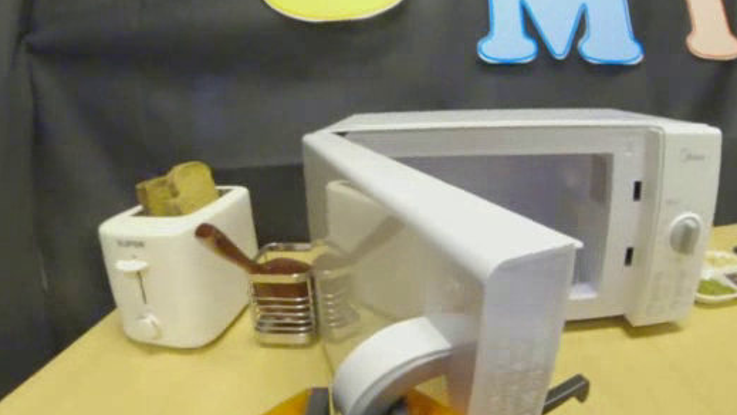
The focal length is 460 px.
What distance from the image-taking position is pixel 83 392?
1.268 feet

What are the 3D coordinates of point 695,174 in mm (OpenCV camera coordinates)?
(356, -36, 401)

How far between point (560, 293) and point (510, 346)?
0.075ft

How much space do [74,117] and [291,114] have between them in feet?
1.521

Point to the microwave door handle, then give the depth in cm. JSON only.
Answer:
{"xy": [379, 378], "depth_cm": 12.7}

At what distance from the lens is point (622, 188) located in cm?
44.9

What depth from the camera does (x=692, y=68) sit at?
0.776m

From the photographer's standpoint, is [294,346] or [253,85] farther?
[253,85]

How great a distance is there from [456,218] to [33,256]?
930 millimetres

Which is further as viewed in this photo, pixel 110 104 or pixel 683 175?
pixel 110 104

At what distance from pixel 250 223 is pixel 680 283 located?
1.966 feet

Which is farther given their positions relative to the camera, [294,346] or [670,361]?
[294,346]

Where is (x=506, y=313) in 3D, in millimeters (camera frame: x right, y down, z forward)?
(38, 33, 118)

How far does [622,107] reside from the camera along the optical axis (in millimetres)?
805

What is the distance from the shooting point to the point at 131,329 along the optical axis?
1.622 feet

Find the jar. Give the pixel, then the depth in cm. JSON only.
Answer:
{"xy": [293, 289], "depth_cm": 52.0}

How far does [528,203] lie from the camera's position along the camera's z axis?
0.585m

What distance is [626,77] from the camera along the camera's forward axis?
792mm

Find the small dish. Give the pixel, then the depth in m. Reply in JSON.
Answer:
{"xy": [730, 283], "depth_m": 0.528}

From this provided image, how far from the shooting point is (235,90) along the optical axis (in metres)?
0.796
